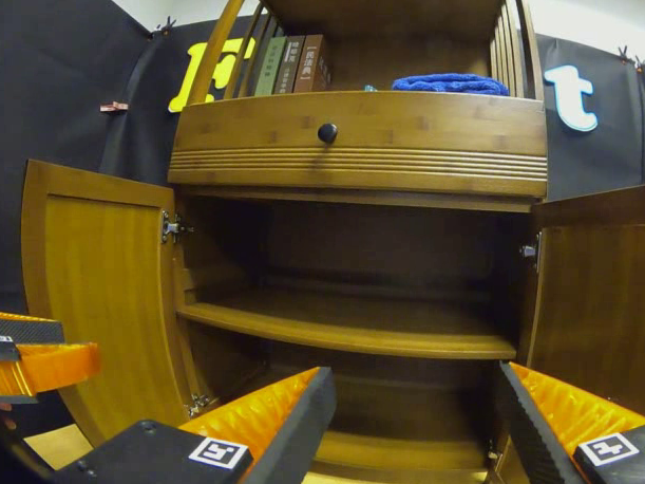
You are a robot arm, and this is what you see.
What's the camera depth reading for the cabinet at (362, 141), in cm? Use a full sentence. The depth of the cabinet at (362, 141) is 39.9 cm.
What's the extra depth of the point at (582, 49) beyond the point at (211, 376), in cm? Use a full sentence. From the camera, the point at (582, 49) is more distant than the point at (211, 376) by 17.9 cm.
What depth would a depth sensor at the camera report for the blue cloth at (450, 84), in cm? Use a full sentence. The z-distance from the camera to the blue cloth at (450, 84) is 44.5 cm.
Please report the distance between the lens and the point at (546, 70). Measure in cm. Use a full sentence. The distance from the camera to the point at (546, 70) comes out to 79.7 cm.
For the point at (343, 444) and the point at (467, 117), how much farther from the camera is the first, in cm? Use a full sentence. Along the depth axis, the point at (343, 444) lies beyond the point at (467, 117) by 17.4 cm.
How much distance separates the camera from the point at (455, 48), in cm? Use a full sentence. The point at (455, 48) lies at roughly 71.9 cm from the camera.
